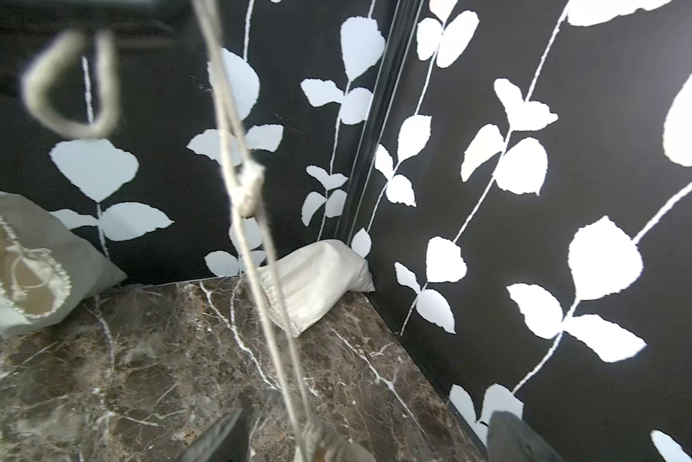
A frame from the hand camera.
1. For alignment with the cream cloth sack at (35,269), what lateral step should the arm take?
35.1 cm to the left.
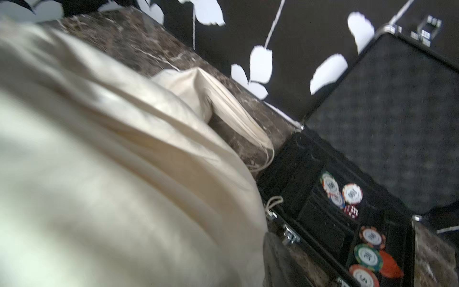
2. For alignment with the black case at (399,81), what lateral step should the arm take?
28.5 cm to the right.
